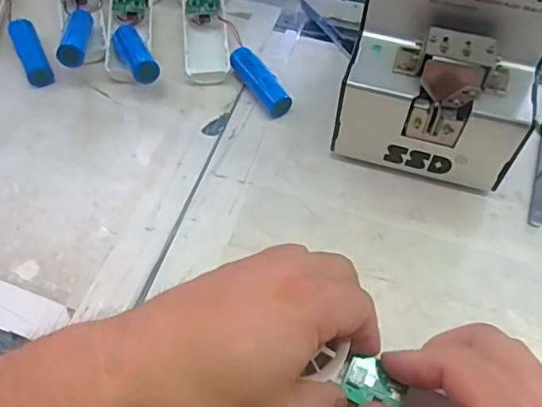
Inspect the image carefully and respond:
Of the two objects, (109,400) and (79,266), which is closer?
(109,400)

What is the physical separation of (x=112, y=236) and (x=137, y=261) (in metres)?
0.029

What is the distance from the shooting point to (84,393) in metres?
0.205

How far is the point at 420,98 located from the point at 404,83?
0.59 inches

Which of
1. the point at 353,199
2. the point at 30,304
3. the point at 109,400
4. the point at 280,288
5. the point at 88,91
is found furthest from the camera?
the point at 88,91

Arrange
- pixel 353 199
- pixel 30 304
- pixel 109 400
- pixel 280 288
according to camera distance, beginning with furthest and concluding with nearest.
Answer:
pixel 353 199 > pixel 30 304 > pixel 280 288 > pixel 109 400

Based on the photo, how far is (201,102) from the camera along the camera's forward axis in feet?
1.466

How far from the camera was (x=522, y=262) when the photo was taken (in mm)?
367

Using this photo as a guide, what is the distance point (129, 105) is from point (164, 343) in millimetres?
279

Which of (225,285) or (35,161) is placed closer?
(225,285)

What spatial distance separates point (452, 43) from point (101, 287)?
11.02 inches

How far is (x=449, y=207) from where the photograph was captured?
390mm

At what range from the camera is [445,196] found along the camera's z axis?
39.6cm

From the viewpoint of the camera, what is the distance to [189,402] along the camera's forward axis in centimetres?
21.0

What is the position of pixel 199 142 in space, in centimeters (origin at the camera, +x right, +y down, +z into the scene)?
(-5.8, -4.9, 42.4)

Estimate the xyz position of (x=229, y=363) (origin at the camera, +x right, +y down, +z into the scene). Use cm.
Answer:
(-1.7, 6.4, 21.1)

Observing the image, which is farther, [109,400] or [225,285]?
[225,285]

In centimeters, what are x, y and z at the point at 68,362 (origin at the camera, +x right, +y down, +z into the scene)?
(-8.2, 6.4, 21.3)

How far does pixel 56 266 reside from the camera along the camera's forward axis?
36.0 cm

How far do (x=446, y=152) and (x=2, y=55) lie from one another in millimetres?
386

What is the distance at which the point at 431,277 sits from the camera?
35.9 centimetres

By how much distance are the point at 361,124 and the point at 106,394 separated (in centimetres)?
25.3

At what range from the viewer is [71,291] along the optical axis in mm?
350
